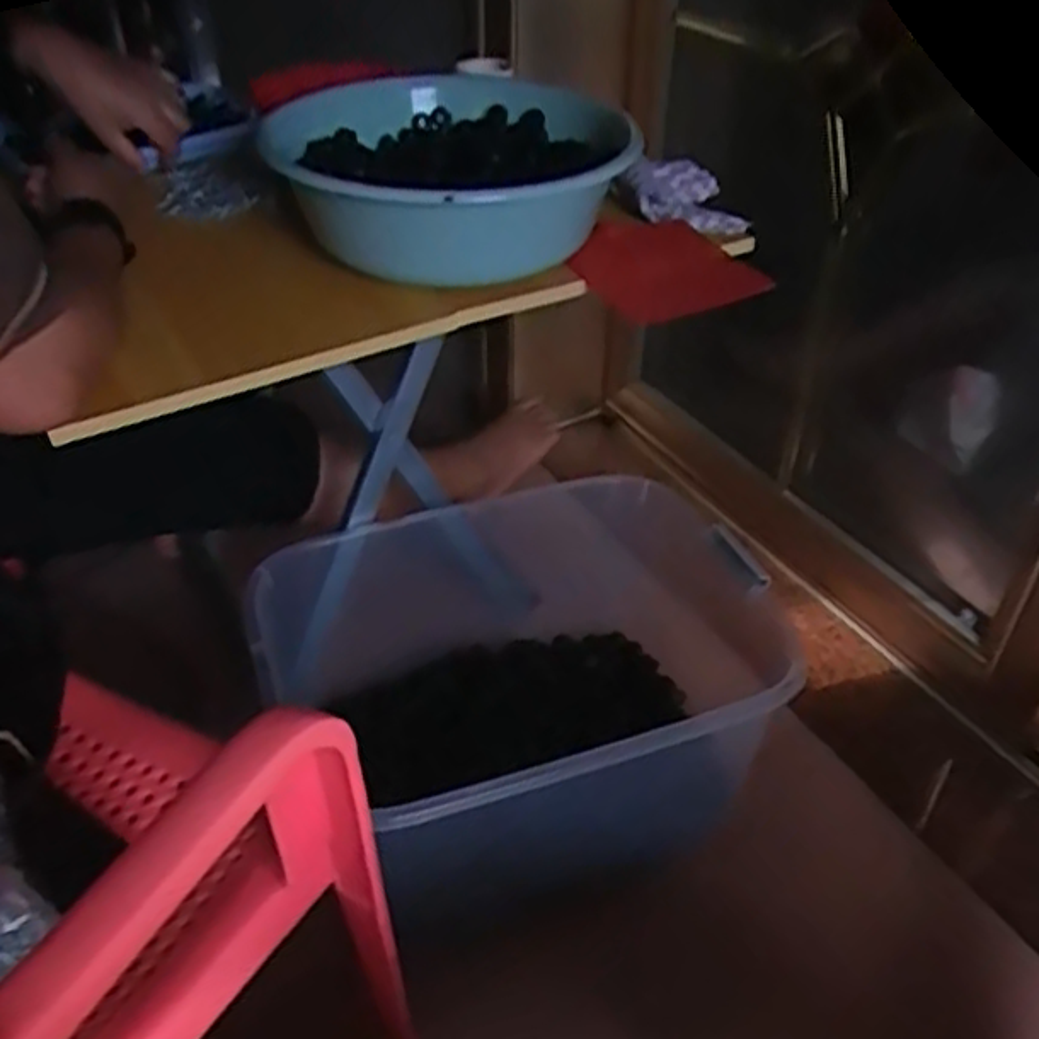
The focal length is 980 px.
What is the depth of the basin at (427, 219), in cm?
78.5
